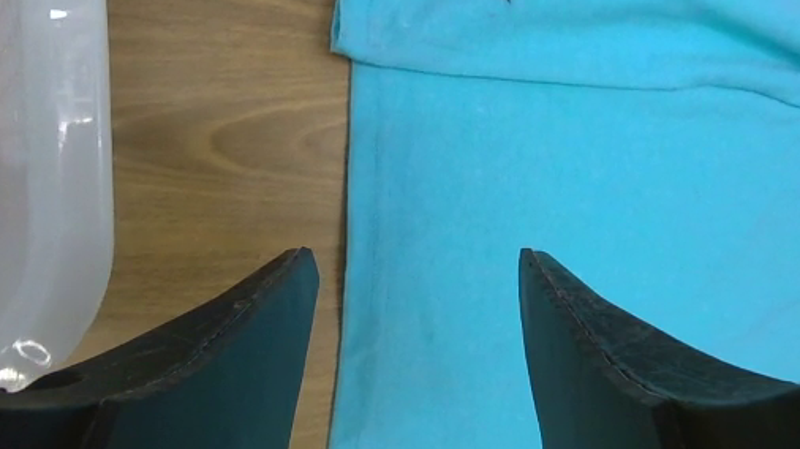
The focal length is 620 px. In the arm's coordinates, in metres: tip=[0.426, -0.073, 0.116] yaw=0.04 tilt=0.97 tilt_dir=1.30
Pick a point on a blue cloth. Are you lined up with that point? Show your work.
Blue cloth: at (585, 89)
Where the gripper would land if lowered straight down: (321, 239)
Offset right in the picture ≈ 0.123 m
Offset up in the picture ≈ 0.066 m
Picture right, in the arm's axes = (cos(yaw), sin(yaw)) = (cos(0.04), sin(0.04)) = (0.999, 0.040)
Picture up, in the arm's axes = (-sin(yaw), cos(yaw)) = (-0.040, 0.999)
Move = offset right × picture right + offset up × picture up = 0.123 × (0.999, 0.040) + 0.066 × (-0.040, 0.999) = (0.120, 0.071) m
Target = tip + move = (0.426, -0.073) + (0.120, 0.071) = (0.546, -0.002) m
Distance to move = √(0.120² + 0.071²) = 0.139 m
Lined up (within 0.02 m)? 0.139 ≥ 0.02, so no
